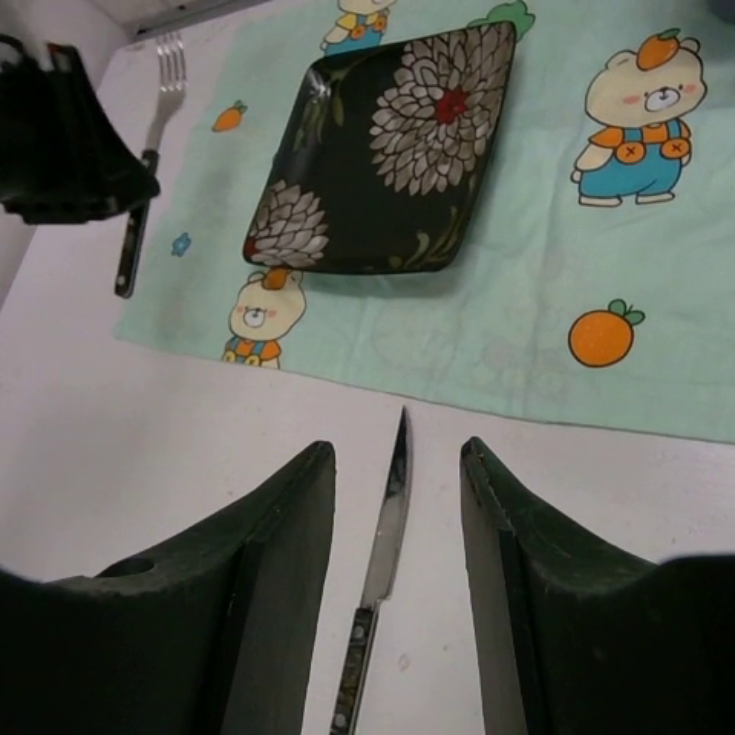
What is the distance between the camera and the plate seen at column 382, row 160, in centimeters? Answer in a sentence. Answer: The plate seen at column 382, row 160 lies at roughly 45.0 cm from the camera.
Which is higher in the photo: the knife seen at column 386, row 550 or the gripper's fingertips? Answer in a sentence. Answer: In the photo, the gripper's fingertips appear higher than the knife seen at column 386, row 550.
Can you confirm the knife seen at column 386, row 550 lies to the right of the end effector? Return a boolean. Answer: false
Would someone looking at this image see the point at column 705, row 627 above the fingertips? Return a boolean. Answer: False.
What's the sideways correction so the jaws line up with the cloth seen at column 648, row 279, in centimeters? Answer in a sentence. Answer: Seen from the wrist camera, the cloth seen at column 648, row 279 is offset from the fingertips by 13.1 cm to the right.
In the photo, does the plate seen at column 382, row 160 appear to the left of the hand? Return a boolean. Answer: true
